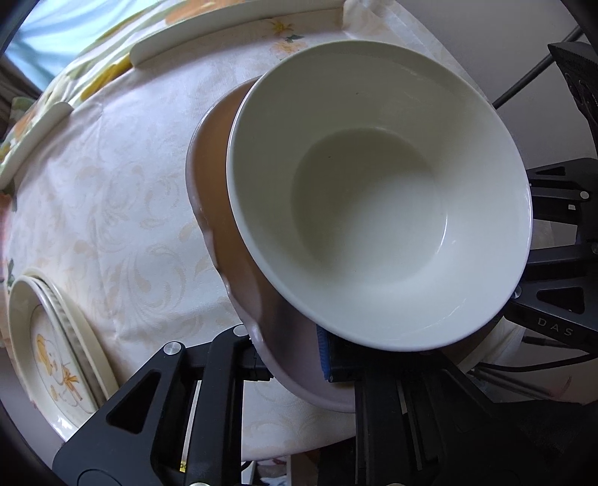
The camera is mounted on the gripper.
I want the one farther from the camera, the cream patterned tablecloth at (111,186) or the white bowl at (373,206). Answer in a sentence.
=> The cream patterned tablecloth is the more distant one.
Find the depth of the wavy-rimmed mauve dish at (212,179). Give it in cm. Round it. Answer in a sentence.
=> Its depth is about 7 centimeters.
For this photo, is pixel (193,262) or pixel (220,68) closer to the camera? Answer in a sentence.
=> I'd say pixel (193,262).
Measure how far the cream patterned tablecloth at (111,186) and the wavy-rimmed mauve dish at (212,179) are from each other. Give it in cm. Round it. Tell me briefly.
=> 12 centimeters or so.
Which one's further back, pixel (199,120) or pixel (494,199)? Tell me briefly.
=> Looks like pixel (199,120).
